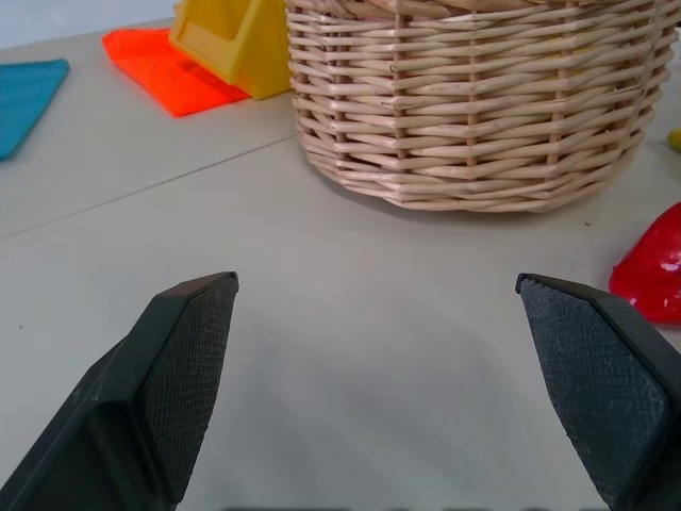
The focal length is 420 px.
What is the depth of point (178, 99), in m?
0.347
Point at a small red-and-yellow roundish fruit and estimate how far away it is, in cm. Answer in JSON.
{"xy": [655, 266], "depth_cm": 15.8}
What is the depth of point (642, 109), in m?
0.194
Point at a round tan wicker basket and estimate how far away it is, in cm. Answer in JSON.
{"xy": [472, 100], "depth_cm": 17.5}
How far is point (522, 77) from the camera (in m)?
0.169
